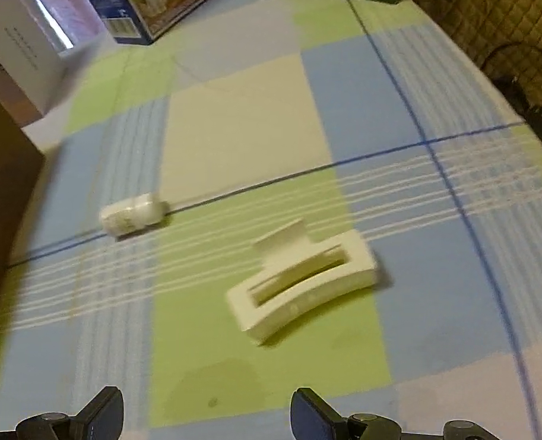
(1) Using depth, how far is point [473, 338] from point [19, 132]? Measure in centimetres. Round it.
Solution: About 46 centimeters, straight-line.
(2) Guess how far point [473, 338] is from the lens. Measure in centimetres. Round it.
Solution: The camera is 23 centimeters from point [473, 338].
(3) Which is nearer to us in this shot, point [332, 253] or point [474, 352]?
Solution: It looks like point [474, 352] is nearer.
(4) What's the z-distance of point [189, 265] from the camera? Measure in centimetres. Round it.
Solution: Looks like 31 centimeters.
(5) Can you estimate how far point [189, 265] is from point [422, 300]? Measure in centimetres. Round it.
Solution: Roughly 16 centimeters.
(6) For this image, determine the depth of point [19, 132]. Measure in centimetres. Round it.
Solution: Looks like 42 centimeters.
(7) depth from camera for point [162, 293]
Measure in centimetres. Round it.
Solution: The depth is 30 centimeters.
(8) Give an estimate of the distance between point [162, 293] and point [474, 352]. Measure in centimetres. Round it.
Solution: That's roughly 21 centimeters.
